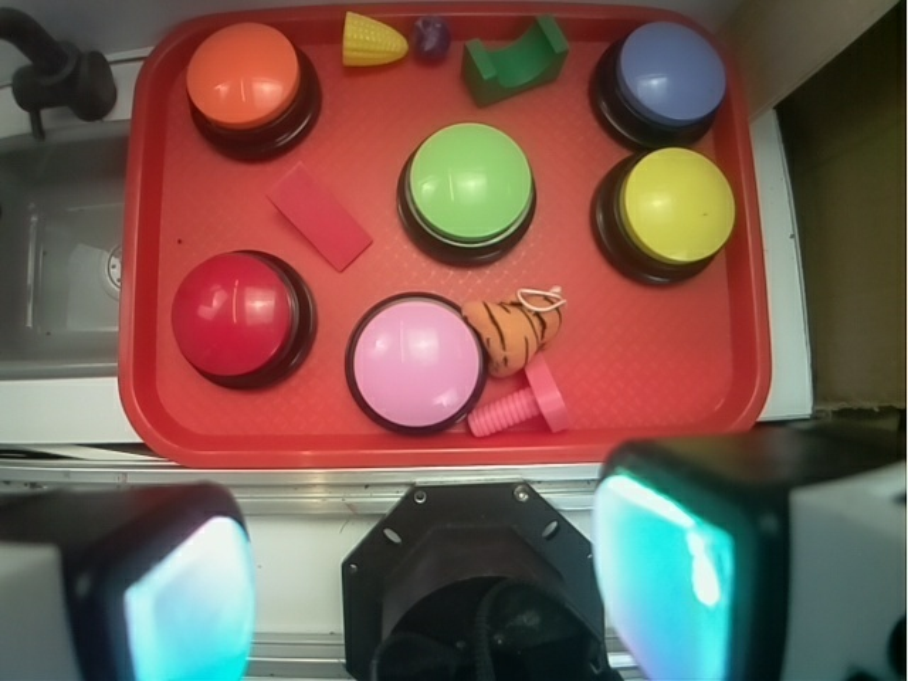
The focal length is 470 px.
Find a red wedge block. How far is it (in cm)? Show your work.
Position in the image: (318, 214)
Edges: (282, 178), (357, 256)
Span in the image = sqrt((357 - 282)^2 + (256 - 178)^2) = 108 px
True span: about 6.4 cm
Depth = focal length * true span / span in the image = 470 * 6.4 / 108 = 27.9 cm
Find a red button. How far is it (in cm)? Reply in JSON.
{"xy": [237, 314], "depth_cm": 26.1}
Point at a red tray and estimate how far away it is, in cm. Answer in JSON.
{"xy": [683, 383], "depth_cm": 29.1}
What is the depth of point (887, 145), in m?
0.241
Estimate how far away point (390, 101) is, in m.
0.305
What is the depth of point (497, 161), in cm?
26.8
